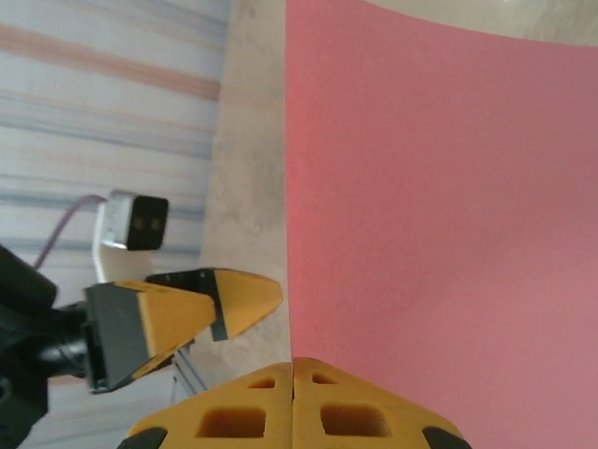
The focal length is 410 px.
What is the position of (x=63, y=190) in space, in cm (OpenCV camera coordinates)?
(-37.2, -5.4, 64.3)

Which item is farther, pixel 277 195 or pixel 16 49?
pixel 16 49

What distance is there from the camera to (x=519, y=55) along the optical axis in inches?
9.87

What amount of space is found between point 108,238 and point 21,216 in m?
0.443

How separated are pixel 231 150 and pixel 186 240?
0.711 feet

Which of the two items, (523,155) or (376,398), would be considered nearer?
(376,398)

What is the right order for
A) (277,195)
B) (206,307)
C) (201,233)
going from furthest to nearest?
1. (201,233)
2. (277,195)
3. (206,307)

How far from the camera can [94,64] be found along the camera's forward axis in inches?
24.93

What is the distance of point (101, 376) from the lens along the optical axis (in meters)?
0.237

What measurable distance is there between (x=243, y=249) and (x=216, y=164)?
0.183m

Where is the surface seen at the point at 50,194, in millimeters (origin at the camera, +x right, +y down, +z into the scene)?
(-388, -47, 636)

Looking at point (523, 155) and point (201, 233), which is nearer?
point (523, 155)

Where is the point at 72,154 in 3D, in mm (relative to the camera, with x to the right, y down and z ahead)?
(-356, -109, 641)

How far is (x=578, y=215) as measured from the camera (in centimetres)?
22.7

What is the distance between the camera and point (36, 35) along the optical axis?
1.931 ft

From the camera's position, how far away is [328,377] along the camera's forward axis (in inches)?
3.22

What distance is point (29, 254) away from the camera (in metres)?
0.634

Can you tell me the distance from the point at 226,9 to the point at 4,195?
470 mm

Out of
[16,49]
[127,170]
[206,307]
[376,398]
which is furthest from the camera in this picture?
[127,170]

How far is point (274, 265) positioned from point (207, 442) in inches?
17.59

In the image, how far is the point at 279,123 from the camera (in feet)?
1.704

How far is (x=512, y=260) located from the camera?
0.231m
